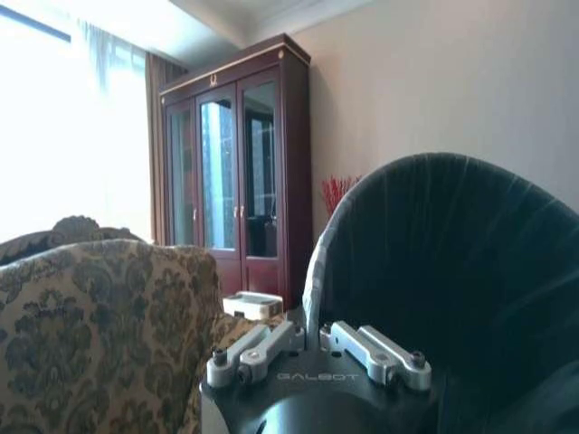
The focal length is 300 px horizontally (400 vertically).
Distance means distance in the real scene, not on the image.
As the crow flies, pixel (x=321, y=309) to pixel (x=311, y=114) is 2.52 m.
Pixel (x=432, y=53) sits 2.07 m from the camera.
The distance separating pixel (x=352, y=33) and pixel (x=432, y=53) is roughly 0.65 m.
